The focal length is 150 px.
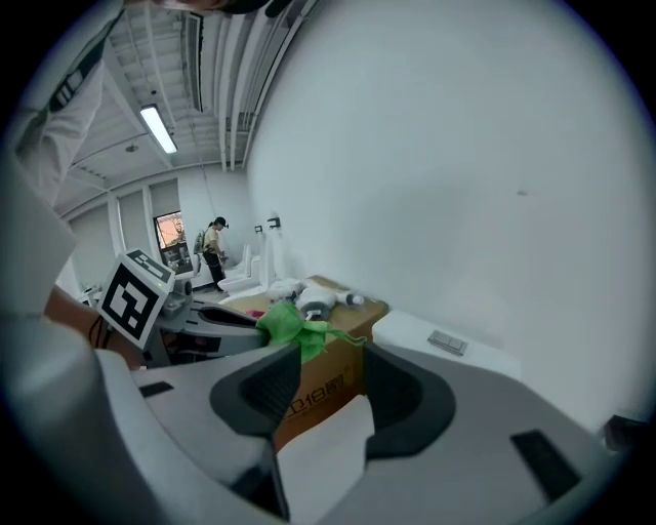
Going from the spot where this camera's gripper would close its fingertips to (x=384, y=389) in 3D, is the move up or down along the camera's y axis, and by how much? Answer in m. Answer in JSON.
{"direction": "down", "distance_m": 0.021}

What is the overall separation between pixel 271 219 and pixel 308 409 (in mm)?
1624

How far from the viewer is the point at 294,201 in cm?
111.2

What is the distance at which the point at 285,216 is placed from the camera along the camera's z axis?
1343 millimetres

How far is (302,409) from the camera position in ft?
1.46

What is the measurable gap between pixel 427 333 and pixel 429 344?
33mm

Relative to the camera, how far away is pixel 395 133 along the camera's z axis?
1.268ft

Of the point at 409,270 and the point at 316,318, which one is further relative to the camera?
the point at 316,318

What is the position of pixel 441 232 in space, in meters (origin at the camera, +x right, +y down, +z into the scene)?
(0.307, -0.095, 0.371)

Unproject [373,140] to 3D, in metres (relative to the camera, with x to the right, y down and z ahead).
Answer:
(0.156, -0.454, 0.459)

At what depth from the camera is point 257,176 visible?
196.7 cm

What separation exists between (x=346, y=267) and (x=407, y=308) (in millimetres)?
352

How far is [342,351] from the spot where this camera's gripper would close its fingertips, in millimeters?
460

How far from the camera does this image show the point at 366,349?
0.10 metres

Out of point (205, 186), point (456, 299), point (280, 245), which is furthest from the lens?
point (205, 186)

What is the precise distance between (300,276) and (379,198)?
1007 mm

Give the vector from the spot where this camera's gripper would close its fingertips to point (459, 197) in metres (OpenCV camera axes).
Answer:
(0.333, -0.228, 0.198)

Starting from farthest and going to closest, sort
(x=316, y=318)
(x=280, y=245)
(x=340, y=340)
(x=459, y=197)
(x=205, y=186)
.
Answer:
(x=205, y=186) → (x=280, y=245) → (x=316, y=318) → (x=340, y=340) → (x=459, y=197)

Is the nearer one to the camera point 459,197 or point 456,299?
point 459,197

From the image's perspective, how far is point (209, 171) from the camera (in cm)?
258.2

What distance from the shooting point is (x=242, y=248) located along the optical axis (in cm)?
312.0

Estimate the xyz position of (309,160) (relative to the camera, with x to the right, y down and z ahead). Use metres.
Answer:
(-0.128, -0.638, 0.819)

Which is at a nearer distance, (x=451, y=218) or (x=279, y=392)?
(x=279, y=392)

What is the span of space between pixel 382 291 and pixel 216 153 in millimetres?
3984

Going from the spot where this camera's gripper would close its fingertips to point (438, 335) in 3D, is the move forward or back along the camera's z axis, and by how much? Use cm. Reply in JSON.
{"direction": "forward", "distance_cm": 18.2}

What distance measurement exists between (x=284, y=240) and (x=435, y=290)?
137.7 centimetres

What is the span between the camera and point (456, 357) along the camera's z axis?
235 mm
